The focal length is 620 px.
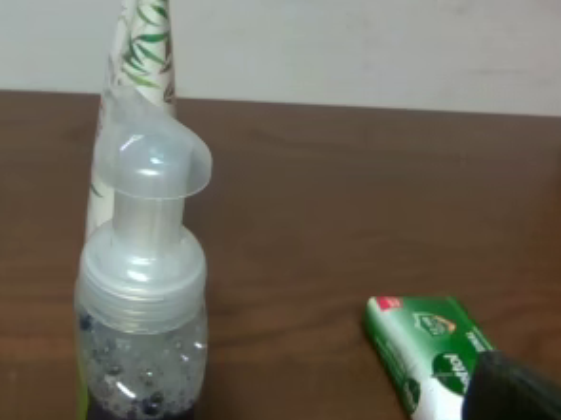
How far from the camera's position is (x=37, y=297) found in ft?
1.127

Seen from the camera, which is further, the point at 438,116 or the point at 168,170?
the point at 438,116

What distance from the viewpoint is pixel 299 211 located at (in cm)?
47.8

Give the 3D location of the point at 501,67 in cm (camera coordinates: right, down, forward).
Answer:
(22.1, -14.8, 67.9)

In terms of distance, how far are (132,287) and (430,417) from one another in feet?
0.611

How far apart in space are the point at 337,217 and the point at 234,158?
10.6 cm

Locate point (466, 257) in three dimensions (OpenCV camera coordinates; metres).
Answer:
(0.127, 0.032, 0.469)

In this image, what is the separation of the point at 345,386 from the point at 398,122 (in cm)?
36.8

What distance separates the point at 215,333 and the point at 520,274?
228 millimetres

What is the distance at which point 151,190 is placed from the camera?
0.169 meters

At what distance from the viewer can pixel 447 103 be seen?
2.258ft

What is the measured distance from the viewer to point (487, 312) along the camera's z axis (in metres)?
0.421

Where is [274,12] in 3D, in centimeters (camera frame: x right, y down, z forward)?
(-0.6, -18.7, 58.2)

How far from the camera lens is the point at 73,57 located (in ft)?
1.830

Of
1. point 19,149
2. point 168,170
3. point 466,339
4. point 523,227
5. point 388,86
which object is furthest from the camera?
point 388,86

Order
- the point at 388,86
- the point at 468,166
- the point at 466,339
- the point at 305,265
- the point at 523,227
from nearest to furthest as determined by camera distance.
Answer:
the point at 466,339
the point at 305,265
the point at 523,227
the point at 468,166
the point at 388,86

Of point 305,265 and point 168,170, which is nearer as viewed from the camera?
point 168,170

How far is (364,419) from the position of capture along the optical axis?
327 mm

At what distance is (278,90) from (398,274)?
267 mm

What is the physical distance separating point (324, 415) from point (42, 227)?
215mm

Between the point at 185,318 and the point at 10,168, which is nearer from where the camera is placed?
the point at 185,318

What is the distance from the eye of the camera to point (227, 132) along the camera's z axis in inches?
22.36

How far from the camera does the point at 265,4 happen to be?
57.5cm
